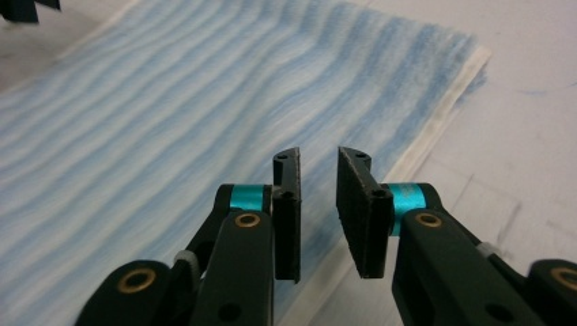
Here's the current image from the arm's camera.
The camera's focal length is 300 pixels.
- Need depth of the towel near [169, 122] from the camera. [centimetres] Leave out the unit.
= 17.8
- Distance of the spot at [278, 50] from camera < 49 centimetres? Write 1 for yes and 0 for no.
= 1
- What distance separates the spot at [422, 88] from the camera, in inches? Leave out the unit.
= 6.3
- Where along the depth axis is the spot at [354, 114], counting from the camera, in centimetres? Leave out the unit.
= 15.8
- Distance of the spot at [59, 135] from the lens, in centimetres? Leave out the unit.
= 18.8
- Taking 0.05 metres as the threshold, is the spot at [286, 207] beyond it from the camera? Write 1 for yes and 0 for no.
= 1
